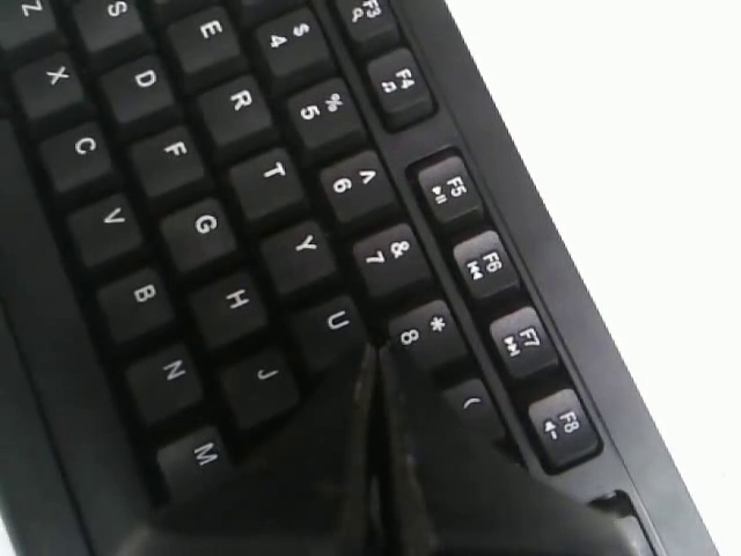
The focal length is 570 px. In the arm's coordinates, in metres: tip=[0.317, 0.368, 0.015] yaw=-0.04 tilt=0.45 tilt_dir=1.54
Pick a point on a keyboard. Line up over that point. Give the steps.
Keyboard: at (256, 190)
Where the gripper would land: (376, 408)
Offset right in the picture ≈ -0.029 m
Offset up in the picture ≈ 0.049 m
Picture right, in the arm's axes = (cos(yaw), sin(yaw)) = (cos(-0.04), sin(-0.04)) = (0.999, -0.040)
Picture up, in the arm's axes = (-sin(yaw), cos(yaw)) = (0.040, 0.999)
Move = offset right × picture right + offset up × picture up = -0.029 × (0.999, -0.040) + 0.049 × (0.040, 0.999) = (-0.027, 0.050) m
Target = tip + move = (0.317, 0.368) + (-0.027, 0.050) = (0.290, 0.418) m
Distance to move = √((-0.027)² + 0.050²) = 0.057 m
Already lined up (within 0.02 m)? 0.057 ≥ 0.02, so no
